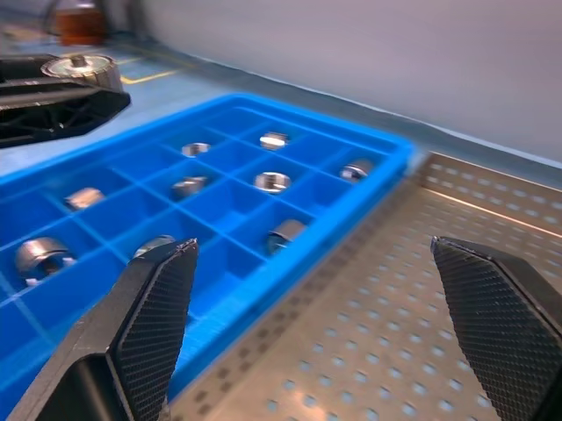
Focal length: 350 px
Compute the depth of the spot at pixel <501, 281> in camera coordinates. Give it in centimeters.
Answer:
The spot at pixel <501, 281> sits about 7.3 centimeters away.
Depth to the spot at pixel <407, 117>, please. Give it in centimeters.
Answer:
53.9 centimeters, roughly.
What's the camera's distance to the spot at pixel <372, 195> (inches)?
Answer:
Looks like 12.5 inches.
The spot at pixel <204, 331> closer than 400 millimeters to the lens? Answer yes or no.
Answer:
yes
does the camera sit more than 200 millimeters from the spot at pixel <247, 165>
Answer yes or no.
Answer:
yes
